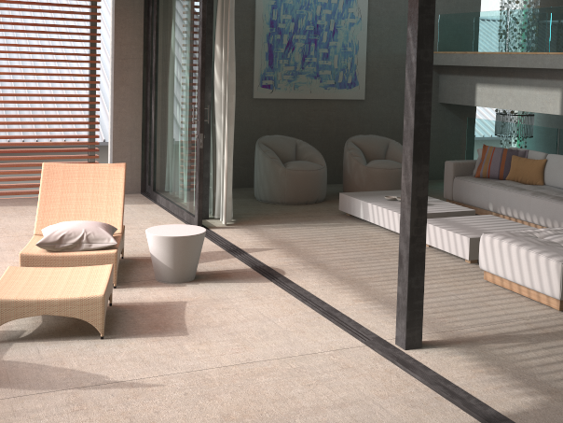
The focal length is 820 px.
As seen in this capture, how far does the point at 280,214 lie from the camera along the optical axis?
955 centimetres

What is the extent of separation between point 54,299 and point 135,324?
62 cm

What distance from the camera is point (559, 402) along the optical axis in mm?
4377

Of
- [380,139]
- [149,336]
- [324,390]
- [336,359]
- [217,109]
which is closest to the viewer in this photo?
[324,390]

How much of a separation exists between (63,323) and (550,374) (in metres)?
3.12

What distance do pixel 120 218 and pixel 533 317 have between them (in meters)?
3.48

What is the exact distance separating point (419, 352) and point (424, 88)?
5.30 feet

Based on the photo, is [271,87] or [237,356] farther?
[271,87]

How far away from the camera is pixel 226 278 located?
6.84m

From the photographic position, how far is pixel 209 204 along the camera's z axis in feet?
30.8

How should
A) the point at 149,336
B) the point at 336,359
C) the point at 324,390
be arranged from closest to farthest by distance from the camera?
the point at 324,390 → the point at 336,359 → the point at 149,336

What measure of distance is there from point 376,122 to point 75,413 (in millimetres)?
8411

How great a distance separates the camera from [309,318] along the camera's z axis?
19.1 feet

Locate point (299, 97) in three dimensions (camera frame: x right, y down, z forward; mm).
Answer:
(252, -1591, 11490)

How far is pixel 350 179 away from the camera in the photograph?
10.7 metres

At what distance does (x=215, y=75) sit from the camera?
8.84 metres

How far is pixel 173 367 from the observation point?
492 cm

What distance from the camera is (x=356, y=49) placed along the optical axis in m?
11.7

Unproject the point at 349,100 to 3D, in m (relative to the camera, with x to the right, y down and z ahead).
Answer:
(0.97, -1.60, 11.82)

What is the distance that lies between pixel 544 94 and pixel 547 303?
190 inches

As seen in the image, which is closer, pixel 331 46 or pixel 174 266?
pixel 174 266

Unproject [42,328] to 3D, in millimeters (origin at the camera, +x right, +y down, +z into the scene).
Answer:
(-1530, 737, 5600)
